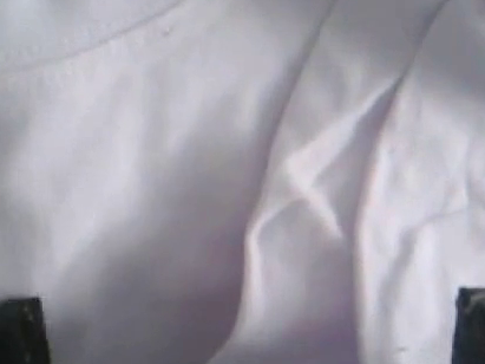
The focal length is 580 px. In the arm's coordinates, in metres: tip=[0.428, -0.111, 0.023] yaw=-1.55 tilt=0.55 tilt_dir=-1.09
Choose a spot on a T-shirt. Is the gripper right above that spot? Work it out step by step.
T-shirt: pixel (216, 138)
Where the gripper would land: (206, 305)
Offset right in the image ≈ 0.004 m
Offset up in the image ≈ 0.039 m
Image right, in the arm's axes = (cos(yaw), sin(yaw)) = (cos(-1.55), sin(-1.55)) = (0.021, -1.000)
Image up, in the arm's axes = (-sin(yaw), cos(yaw)) = (1.000, 0.021)
Move = offset right × image right + offset up × image up = 0.004 × (0.021, -1.000) + 0.039 × (1.000, 0.021) = (0.039, -0.003) m
Target = tip + move = (0.428, -0.111) + (0.039, -0.003) = (0.467, -0.114) m
Length of the move = √(0.039² + (-0.003)²) = 0.039 m
Lined up (within 0.02 m)? 0.039 ≥ 0.02, so no
